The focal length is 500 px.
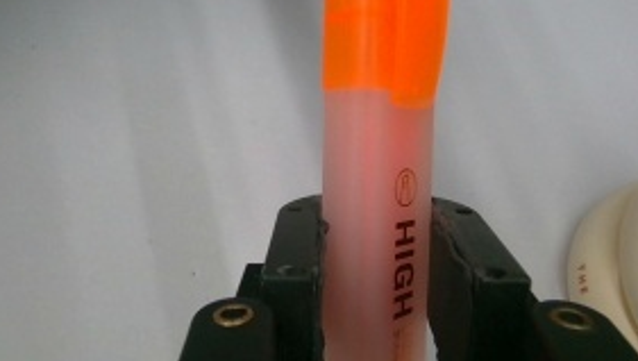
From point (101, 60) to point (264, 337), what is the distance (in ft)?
0.69

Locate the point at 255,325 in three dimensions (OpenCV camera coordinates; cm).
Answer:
(-0.8, 1.9, 6.4)

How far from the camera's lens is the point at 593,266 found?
185 mm

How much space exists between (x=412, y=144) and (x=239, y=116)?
159mm

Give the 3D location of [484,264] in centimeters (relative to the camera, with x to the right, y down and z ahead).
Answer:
(2.4, 1.2, 7.1)

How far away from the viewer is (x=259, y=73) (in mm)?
240

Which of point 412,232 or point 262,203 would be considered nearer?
point 412,232

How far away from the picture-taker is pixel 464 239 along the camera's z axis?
0.08 metres

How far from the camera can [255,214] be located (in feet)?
0.69

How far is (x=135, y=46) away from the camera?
23.8cm

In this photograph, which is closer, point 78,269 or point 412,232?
point 412,232

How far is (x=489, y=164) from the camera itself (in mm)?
233

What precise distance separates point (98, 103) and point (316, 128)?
9.9 centimetres

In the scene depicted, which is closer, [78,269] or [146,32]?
[78,269]

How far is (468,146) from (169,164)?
0.14 meters

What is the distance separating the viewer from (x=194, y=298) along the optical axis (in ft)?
0.63

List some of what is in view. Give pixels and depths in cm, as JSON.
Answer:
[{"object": "highlighter", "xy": [378, 155], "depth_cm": 7.9}]

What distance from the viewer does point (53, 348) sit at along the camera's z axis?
7.09 inches
